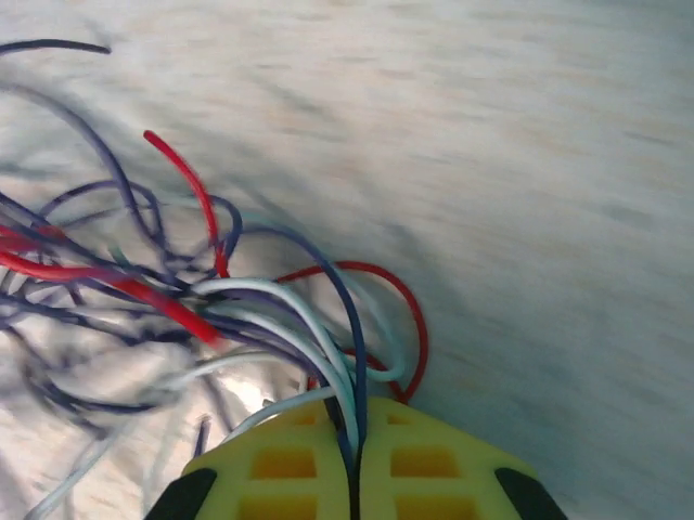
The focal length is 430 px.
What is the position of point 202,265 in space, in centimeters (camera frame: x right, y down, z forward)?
(-3.8, 0.0, 11.1)

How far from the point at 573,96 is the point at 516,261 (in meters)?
0.037

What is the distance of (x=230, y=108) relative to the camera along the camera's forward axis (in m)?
0.108

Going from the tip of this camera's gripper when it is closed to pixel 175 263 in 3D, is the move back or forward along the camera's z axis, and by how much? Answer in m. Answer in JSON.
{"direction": "forward", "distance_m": 0.020}

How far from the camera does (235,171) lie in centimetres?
10.8

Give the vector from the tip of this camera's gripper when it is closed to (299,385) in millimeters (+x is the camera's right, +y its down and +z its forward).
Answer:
(-13, -5, 12)

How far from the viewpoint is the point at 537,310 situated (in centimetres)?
9.3

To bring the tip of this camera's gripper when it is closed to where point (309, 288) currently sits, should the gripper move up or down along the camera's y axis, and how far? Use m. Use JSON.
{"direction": "up", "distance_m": 0.029}

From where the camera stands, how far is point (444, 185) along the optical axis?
97 millimetres

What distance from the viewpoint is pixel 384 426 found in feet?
0.253

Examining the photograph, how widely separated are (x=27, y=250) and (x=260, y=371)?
0.071 meters

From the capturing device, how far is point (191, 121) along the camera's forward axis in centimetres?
11.1

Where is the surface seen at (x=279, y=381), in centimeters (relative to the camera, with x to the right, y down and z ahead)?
(-1.8, 3.0, 10.7)

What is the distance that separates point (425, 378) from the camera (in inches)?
3.89

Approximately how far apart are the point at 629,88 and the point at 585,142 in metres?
0.014

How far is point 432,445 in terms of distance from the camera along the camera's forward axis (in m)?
0.071

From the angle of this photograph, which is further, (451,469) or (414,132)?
(414,132)

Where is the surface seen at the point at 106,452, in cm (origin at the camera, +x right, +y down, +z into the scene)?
(-6.9, 5.4, 12.0)

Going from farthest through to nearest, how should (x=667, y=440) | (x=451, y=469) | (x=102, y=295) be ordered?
(x=102, y=295), (x=667, y=440), (x=451, y=469)

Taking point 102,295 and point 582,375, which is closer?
point 582,375

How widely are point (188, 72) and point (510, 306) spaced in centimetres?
10.0

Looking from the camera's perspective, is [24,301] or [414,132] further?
[24,301]

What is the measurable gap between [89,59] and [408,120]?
9.2 cm

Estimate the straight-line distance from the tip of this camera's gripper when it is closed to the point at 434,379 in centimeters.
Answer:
2.1

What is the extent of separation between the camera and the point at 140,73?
114 millimetres

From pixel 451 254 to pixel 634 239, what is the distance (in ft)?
0.123

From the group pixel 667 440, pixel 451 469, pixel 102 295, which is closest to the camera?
pixel 451 469
